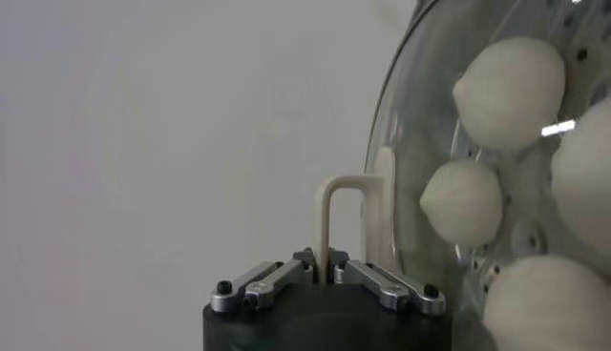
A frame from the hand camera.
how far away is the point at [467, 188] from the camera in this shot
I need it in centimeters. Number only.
25
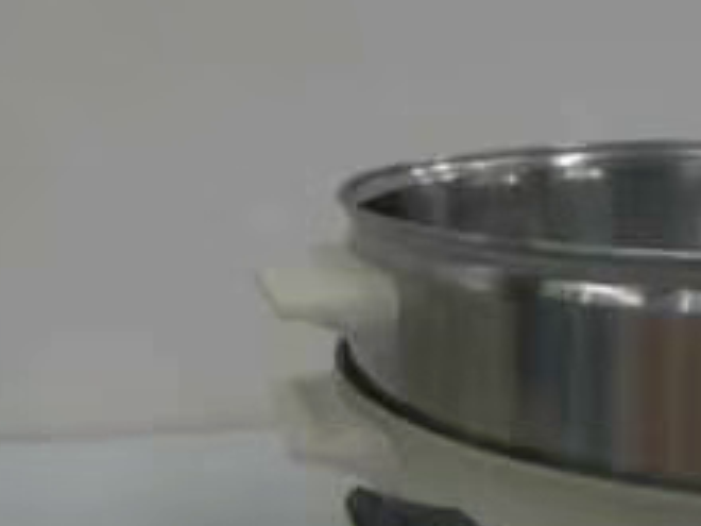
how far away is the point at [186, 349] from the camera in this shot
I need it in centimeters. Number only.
76
